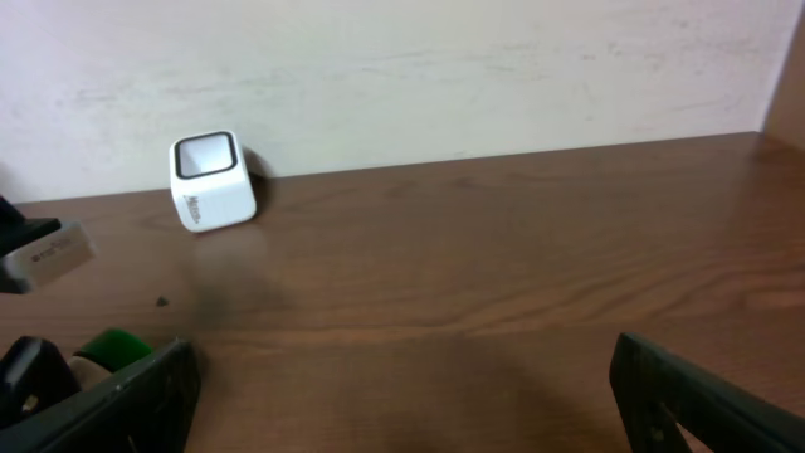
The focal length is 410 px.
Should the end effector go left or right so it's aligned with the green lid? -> The side of the gripper that the green lid is on is the left.
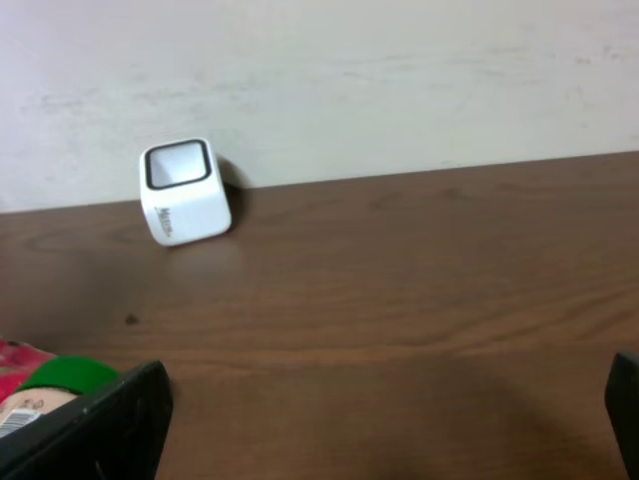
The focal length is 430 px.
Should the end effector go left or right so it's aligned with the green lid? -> The side of the gripper that the green lid is on is the left.
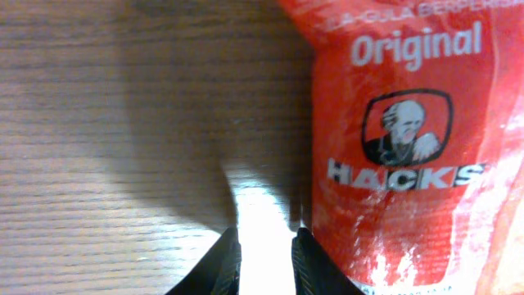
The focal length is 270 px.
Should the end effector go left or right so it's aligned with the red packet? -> The side of the gripper that the red packet is on is the right.
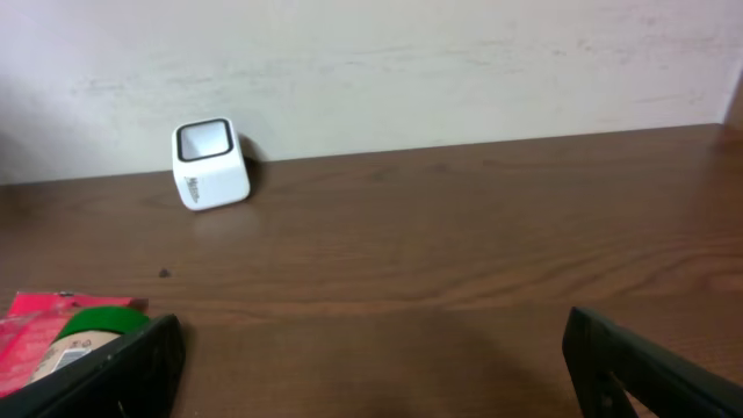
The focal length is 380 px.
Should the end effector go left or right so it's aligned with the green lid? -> The side of the gripper that the green lid is on is the left.
